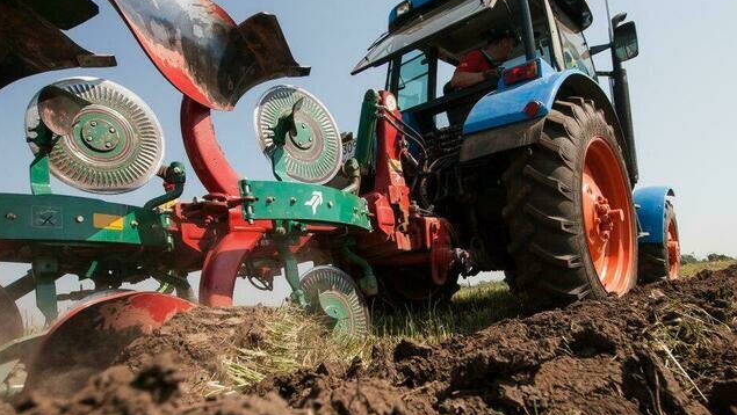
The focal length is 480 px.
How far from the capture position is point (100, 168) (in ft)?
8.07

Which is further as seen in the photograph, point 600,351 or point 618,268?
point 618,268

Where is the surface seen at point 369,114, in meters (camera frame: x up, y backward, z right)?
(0.63, -3.34, 0.01)

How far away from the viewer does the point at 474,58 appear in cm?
411

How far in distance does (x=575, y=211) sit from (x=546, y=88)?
0.76m

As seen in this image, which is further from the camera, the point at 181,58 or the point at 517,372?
the point at 181,58

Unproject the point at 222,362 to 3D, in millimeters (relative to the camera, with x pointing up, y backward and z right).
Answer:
(-516, -1586, -484)

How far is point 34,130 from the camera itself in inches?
91.0

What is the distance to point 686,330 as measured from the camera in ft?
5.38

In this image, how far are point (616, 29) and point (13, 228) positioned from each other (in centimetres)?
477

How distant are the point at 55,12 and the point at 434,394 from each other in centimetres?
259

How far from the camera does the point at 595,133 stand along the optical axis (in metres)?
3.12

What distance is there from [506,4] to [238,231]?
9.34 ft

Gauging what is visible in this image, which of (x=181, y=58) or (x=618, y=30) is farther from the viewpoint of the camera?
(x=618, y=30)

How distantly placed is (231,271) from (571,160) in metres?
1.93

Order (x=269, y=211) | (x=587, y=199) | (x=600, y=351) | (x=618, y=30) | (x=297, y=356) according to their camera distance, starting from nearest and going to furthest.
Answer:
(x=600, y=351), (x=297, y=356), (x=269, y=211), (x=587, y=199), (x=618, y=30)

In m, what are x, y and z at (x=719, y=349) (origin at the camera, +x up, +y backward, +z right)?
(-0.43, -1.41, 1.07)

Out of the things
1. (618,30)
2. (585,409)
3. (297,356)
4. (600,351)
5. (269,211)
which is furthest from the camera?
(618,30)

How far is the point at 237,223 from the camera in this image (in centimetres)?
235

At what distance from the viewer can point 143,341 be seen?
1.55 metres

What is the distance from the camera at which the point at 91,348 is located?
5.87ft

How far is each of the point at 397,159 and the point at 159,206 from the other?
154 centimetres

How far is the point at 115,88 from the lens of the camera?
2.60 metres
